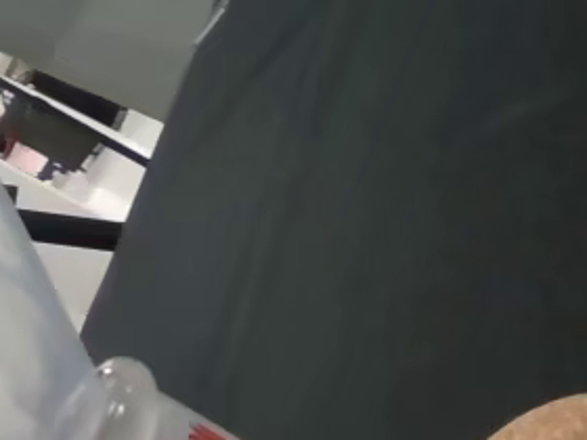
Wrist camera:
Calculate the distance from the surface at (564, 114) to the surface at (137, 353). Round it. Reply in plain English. Going straight from the surface at (564, 114) to the surface at (137, 353) covers 29 centimetres.
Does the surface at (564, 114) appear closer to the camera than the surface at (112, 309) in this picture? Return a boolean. True
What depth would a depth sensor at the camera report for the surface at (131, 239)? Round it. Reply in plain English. The photo places the surface at (131, 239) at a depth of 69 centimetres.
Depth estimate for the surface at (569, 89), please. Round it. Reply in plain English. The photo places the surface at (569, 89) at a depth of 30 centimetres.
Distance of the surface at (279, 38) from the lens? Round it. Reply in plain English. From the viewpoint of this photo, the surface at (279, 38) is 61 centimetres away.
